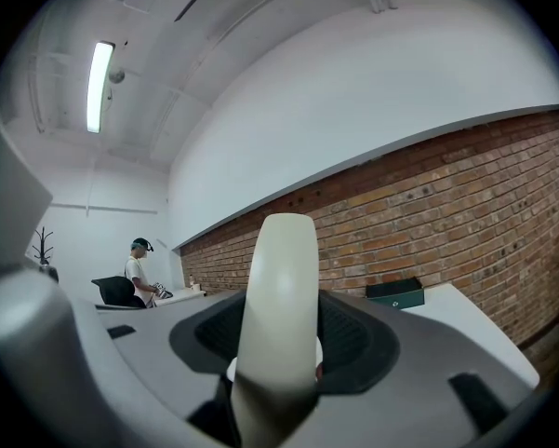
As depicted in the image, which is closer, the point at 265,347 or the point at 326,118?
the point at 265,347

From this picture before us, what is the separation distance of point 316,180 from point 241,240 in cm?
80.2

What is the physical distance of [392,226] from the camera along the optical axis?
1.894 feet

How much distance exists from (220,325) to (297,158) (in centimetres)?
79.1

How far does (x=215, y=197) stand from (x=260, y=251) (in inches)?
50.20

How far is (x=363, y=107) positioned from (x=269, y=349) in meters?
0.877

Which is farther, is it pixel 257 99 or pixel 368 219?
pixel 257 99

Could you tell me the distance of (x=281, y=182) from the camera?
0.790 meters

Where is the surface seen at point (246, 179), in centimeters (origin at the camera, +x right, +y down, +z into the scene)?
(-23.2, -31.6, 96.1)

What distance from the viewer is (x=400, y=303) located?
419 mm

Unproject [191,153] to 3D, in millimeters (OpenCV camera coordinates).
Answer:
(-1273, -1009, 1714)

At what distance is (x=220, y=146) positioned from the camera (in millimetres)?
1206

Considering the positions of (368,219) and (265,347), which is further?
(368,219)

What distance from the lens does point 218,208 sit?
3.878ft

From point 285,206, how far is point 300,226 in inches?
33.03

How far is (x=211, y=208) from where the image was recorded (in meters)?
1.253

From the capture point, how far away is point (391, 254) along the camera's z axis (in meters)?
0.572

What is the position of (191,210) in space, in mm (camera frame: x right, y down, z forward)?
(-1083, -168, 1568)

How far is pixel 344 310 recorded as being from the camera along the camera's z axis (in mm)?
62

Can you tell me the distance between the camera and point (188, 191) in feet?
5.444

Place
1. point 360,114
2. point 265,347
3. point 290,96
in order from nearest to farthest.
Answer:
point 265,347
point 360,114
point 290,96

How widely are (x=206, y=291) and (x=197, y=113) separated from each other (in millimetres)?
2498

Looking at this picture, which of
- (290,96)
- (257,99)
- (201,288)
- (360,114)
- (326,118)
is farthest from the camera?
(201,288)
